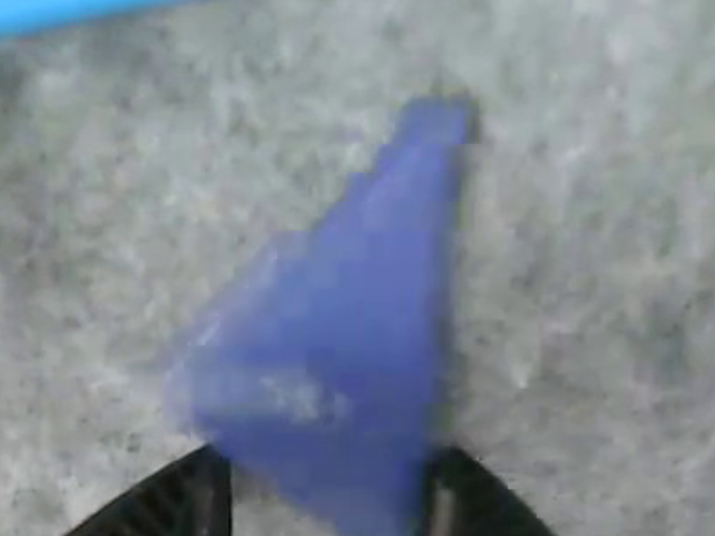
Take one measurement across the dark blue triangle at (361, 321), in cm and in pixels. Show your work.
Actual size ≈ 3.0 cm
Edges: (220, 297), (444, 336)
Size in the image = √((444 − 220)² + (336 − 297)²) = 227 px
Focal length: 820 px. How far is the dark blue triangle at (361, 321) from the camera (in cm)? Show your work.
Depth = focal length × actual size / size in the image = 820 × 3.0 / 227 = 10.8 cm
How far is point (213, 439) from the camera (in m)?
0.117
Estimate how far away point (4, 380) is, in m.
0.115
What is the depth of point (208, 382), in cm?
11.4
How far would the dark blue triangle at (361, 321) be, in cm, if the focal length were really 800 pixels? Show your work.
Depth = focal length × actual size / size in the image = 800 × 3.0 / 227 = 10.6 cm
